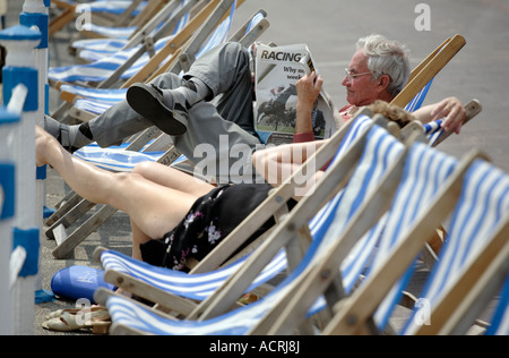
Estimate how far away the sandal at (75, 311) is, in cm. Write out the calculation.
Edges: (47, 314), (108, 315)
Physical size ≈ 22.6 cm
Size in pixels = √((108 - 47)² + (315 - 314)²) = 61 px
Focal length ≈ 1780 px
Depth = focal length × physical size / size in pixels = 1780 × 22.6 / 61 = 659.5 cm
